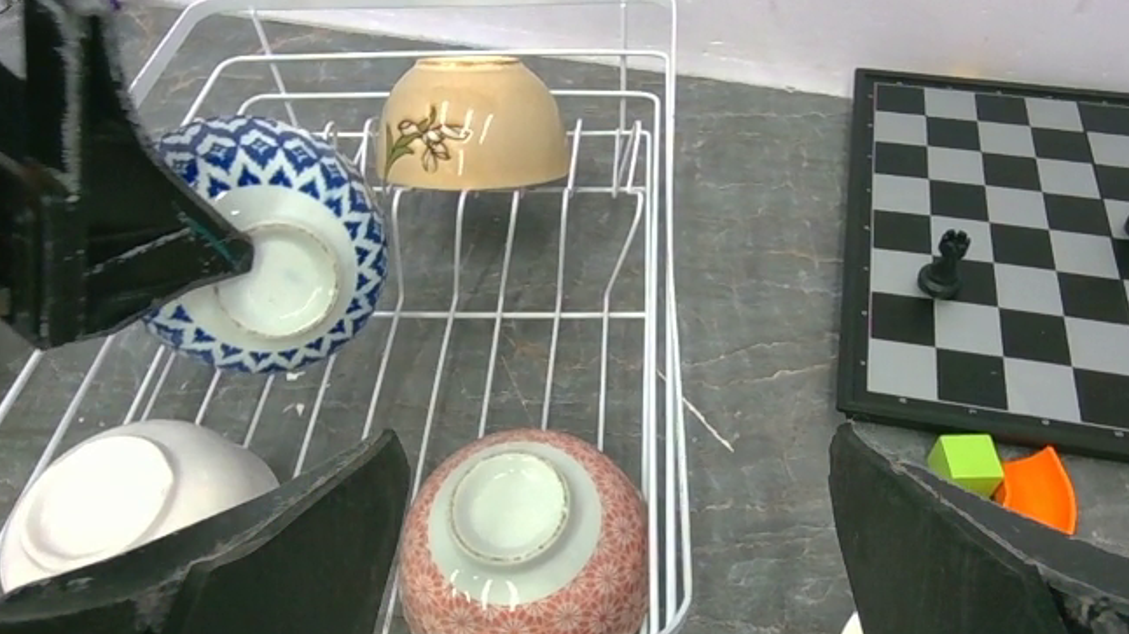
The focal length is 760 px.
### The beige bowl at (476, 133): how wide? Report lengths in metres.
roughly 0.097 metres

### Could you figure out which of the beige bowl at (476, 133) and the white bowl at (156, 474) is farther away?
the beige bowl

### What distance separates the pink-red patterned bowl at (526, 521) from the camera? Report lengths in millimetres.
roughly 290 millimetres

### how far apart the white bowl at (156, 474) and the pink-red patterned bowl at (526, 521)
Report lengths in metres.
roughly 0.156 metres

